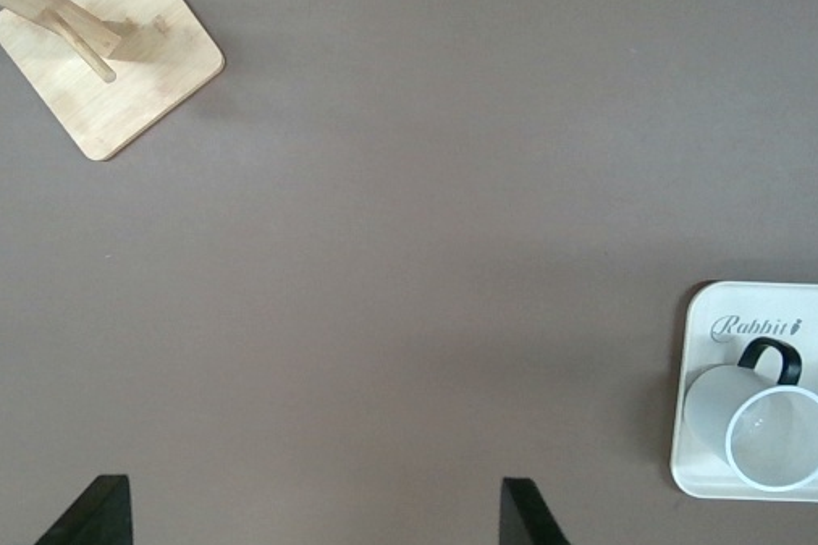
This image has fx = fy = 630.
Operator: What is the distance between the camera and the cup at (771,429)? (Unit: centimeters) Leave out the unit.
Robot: 61.4
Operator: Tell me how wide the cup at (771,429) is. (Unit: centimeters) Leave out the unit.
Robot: 9.5
